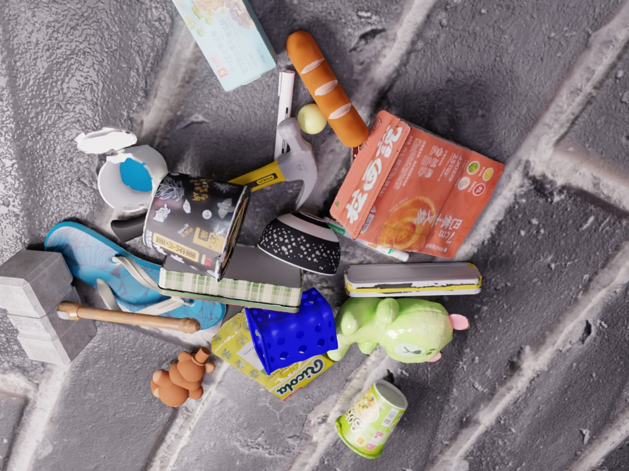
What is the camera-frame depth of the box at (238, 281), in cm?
88.8
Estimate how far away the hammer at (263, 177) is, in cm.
86.3
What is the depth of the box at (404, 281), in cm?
93.3
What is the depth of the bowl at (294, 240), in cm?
86.5
